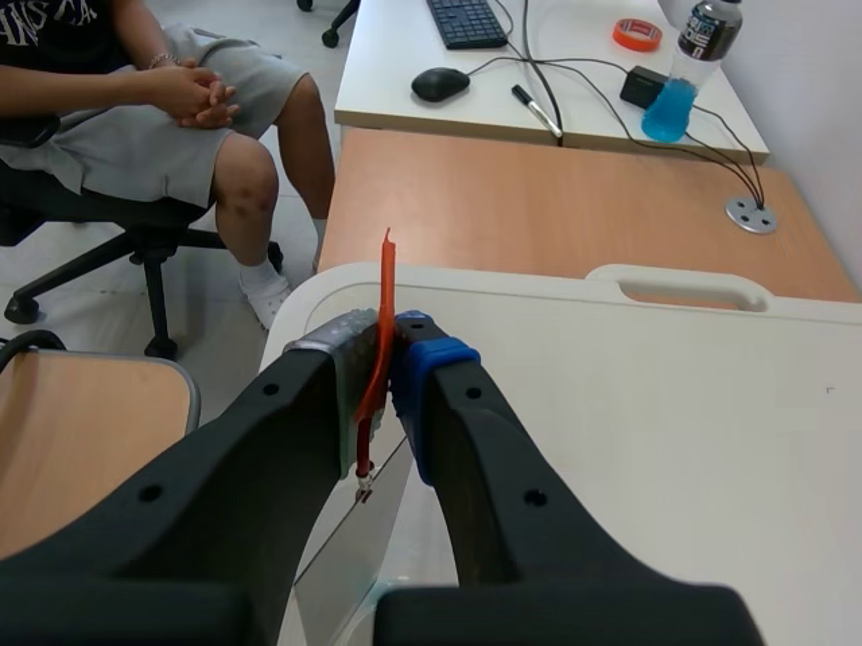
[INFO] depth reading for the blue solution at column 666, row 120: 79.5 cm
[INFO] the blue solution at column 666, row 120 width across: 5.8 cm
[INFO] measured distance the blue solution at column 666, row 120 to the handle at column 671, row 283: 54.3 cm
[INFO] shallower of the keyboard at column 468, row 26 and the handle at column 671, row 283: the handle
